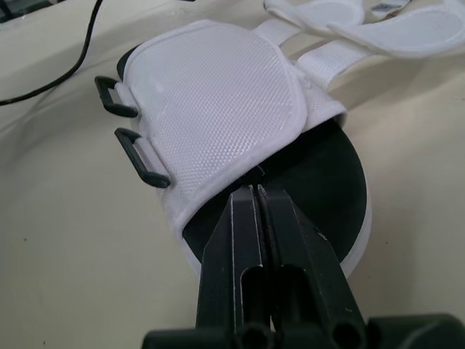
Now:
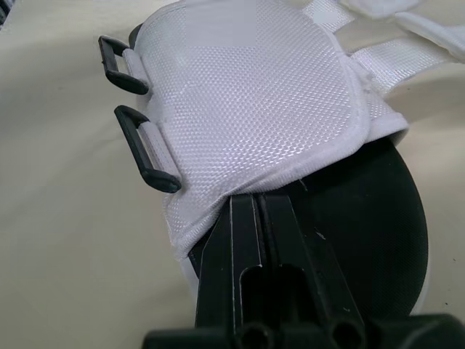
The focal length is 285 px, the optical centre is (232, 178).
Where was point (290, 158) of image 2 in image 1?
[248, 151]
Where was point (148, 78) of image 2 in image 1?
[137, 104]
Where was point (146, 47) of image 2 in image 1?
[132, 79]
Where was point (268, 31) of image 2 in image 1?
[224, 53]
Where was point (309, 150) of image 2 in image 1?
[261, 143]
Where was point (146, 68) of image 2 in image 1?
[134, 96]
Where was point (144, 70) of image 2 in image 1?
[133, 98]
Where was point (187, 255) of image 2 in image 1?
[182, 235]
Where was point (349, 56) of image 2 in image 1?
[293, 62]
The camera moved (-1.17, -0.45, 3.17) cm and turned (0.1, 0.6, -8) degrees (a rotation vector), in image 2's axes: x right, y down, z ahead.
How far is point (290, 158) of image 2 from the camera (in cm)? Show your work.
Match in image 1: (248, 151)
Lens distortion: small
Corrected for the turn = (248, 151) rotated by (-0.1, -0.6, 8) degrees = (249, 154)
Disparity in x = 249 − 290 = -41 px
Pixels from centre = 249 − 232 = 17 px
Depth = (focal length × move right − pixels from centre × move ahead) / disparity = (285 × (-1.17) − 17 × 3.17) / (-41) = (-333.45 − 53.89) / (-41) = -387.34 / (-41) = 9.4 cm
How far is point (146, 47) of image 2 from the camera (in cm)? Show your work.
Match in image 1: (132, 79)
Lens distortion: small
Corrected for the turn = (132, 79) rotated by (-0.1, -0.6, 8) degrees = (143, 66)
Disparity in y = 66 − 47 = 19 px
Pixels from centre = 66 − 178 = -112 px
Depth = (focal length × move down − pixels from centre × move ahead) / disparity = (285 × (-0.45) − (-112) × 3.17) / 19 = (-128.25 − (-355.04)) / 19 = 226.79 / 19 = 11.9 cm
